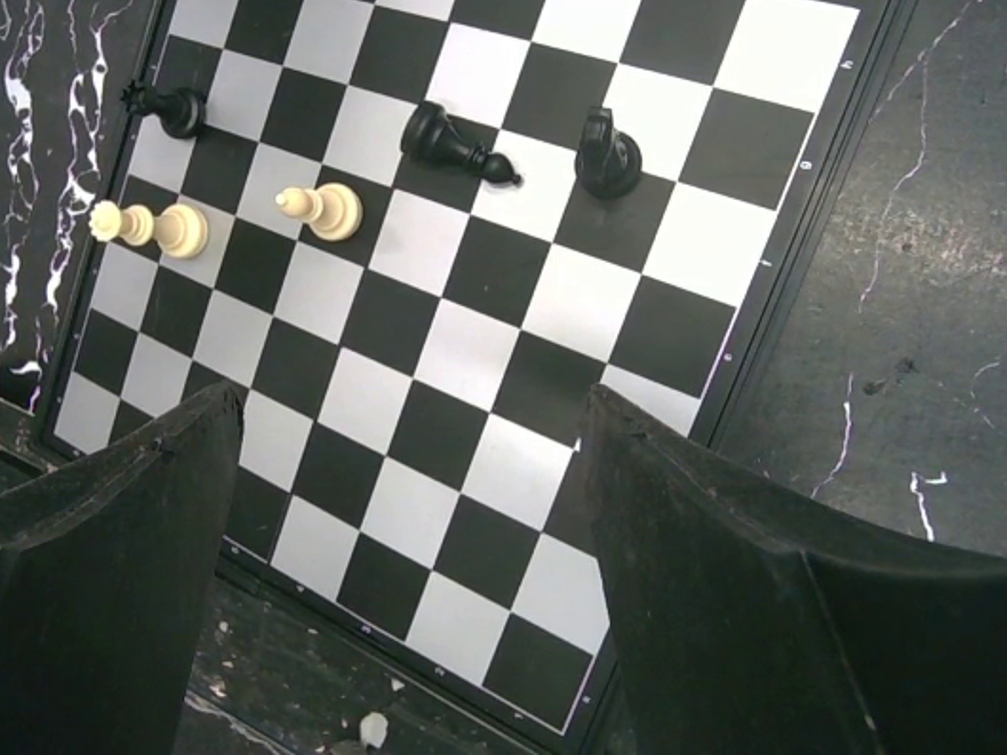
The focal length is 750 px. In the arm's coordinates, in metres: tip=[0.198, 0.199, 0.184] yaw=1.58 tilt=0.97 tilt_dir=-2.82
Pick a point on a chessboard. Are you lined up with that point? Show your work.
Chessboard: pixel (415, 360)
Where the gripper would land if lowered vertically: (566, 372)
Gap right in the picture ≈ -0.063 m
Gap up in the picture ≈ 0.004 m
Picture right, in the arm's axes = (cos(yaw), sin(yaw)) = (cos(1.58), sin(1.58)) = (-0.009, 1.000)
Picture up, in the arm's axes = (-sin(yaw), cos(yaw)) = (-1.000, -0.009)
Move = gap right * picture right + gap up * picture up = -0.063 * (-0.009, 1.000) + 0.004 * (-1.000, -0.009) = (-0.003, -0.063) m
New position = tip + move = (0.198, 0.199) + (-0.003, -0.063) = (0.195, 0.136) m
Length of the move = sqrt((-0.003)^2 + (-0.063)^2) = 0.063 m
Lined up (within 0.02 m)? 0.063 >= 0.02, so no
